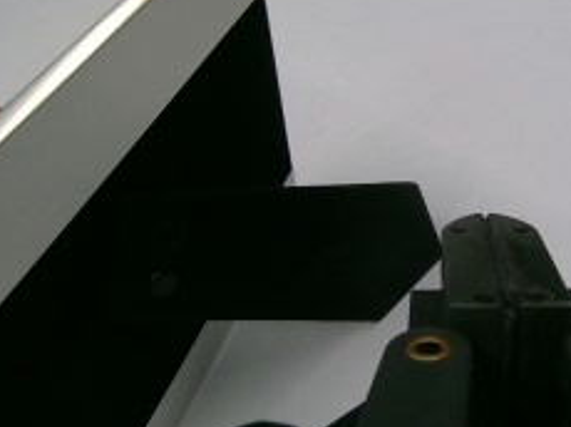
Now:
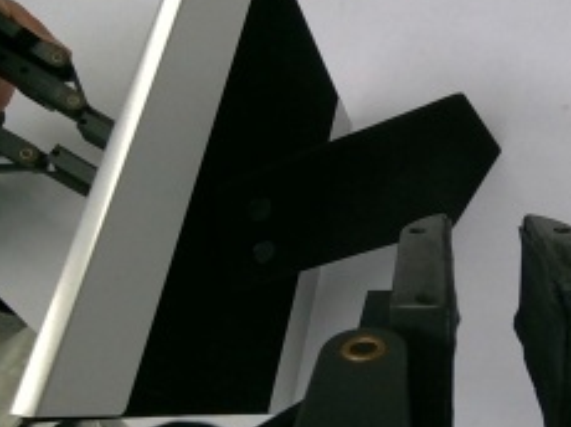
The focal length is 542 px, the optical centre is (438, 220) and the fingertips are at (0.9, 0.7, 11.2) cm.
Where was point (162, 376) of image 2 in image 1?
out of view
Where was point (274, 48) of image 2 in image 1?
[237, 87]
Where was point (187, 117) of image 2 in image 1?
[118, 105]
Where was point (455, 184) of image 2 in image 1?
[390, 274]
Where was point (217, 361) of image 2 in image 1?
[64, 406]
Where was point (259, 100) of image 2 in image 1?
[205, 128]
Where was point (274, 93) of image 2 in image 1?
[223, 129]
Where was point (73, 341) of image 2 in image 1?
out of view
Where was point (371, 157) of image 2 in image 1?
[309, 218]
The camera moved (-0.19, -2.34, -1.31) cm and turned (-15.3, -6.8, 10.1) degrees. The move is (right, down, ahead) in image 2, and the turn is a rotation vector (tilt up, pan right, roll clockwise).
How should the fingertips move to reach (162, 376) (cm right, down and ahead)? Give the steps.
Match in image 1: out of view, so can't triangulate
Estimated depth ≈ 15.2 cm
Right of the camera = (x − centre x) × depth ÷ focal length = (162 − 438) × 15.2 ÷ 542 = -7.7 cm
Down from the camera = (y − centre y) × depth ÷ focal length = (376 − 220) × 15.2 ÷ 542 = 4.4 cm
Offset = (right, down, depth) − fingertips = (-7.7, 4.4, 15.2) − (0.9, 0.7, 11.2) = (-8.6, 3.7, 4.0) cm
Between the fingers? no
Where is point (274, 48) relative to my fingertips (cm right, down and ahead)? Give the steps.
Match in image 1: (237, 87)
Lens distortion: small
Corrected for the turn = (237, 87) rotated by (15.3, 6.8, -10.1) degrees = (257, -36)
Disparity in y = -36 − 48 = -84 px
Pixels from centre = -36 − 220 = -256 px
Depth = (focal length × move down − pixels from centre × move ahead) ÷ disparity = (542 × (-2.34) − (-256) × (-1.31)) ÷ (-84) = (-1268.28 − 335.36) ÷ (-84) = -1603.64 ÷ (-84) = 19.1 cm
Right of the camera = (x − centre x) × depth ÷ focal length = (274 − 438) × 19.1 ÷ 542 = -5.8 cm
Down from the camera = (y − centre y) × depth ÷ focal length = (48 − 220) × 19.1 ÷ 542 = -6.1 cm
Offset = (right, down, depth) − fingertips = (-5.8, -6.1, 19.1) − (0.9, 0.7, 11.2) = (-6.7, -6.8, 7.9) cm
Between the fingers? no
